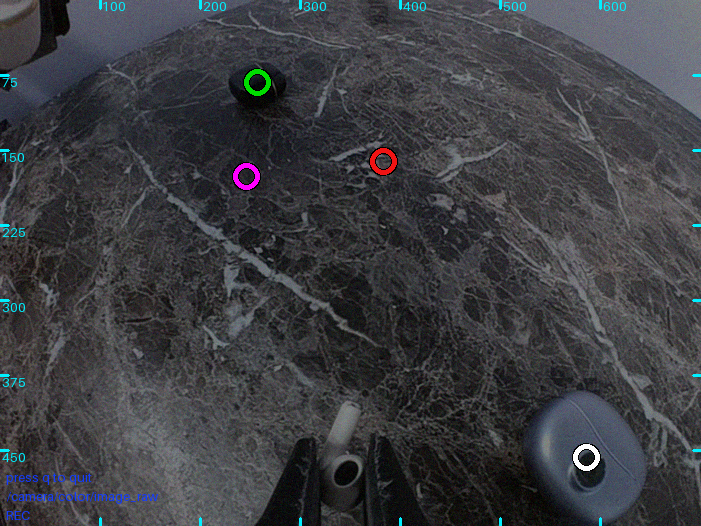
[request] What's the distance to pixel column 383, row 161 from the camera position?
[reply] ~0.240 meters
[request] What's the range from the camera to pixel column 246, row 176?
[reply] ~0.243 meters
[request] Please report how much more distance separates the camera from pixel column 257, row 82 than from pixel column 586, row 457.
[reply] ~0.167 meters
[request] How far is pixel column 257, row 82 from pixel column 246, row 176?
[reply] ~0.096 meters
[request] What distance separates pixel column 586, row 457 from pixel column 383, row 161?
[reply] ~0.204 meters
